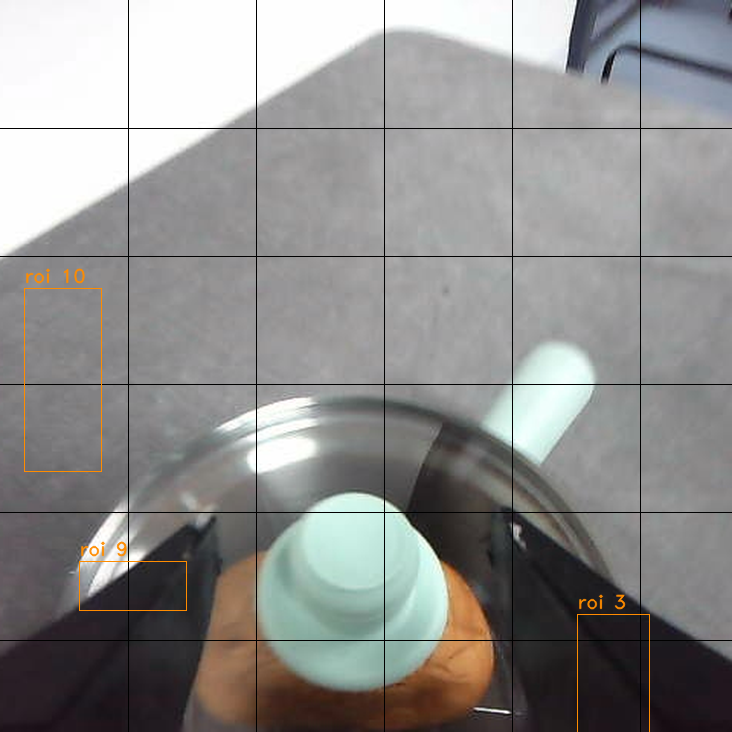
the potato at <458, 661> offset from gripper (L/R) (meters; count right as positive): 0.027
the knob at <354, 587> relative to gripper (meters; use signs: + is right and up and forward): [-0.001, -0.035, 0.029]
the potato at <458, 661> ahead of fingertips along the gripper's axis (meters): 0.046
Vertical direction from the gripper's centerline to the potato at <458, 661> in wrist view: down
